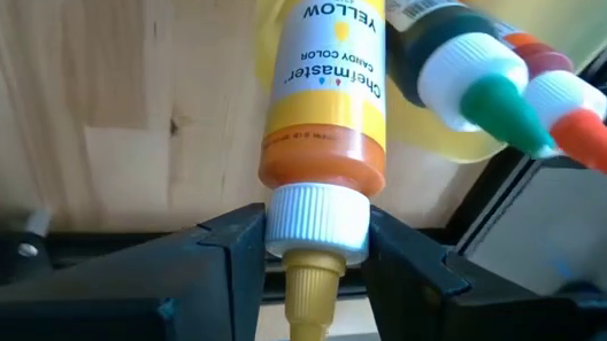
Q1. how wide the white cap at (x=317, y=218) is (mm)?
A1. I'd say 15 millimeters.

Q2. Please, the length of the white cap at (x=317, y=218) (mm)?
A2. Probably 25 millimeters.

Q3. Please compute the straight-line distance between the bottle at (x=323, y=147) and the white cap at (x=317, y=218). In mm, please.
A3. approx 17 millimeters

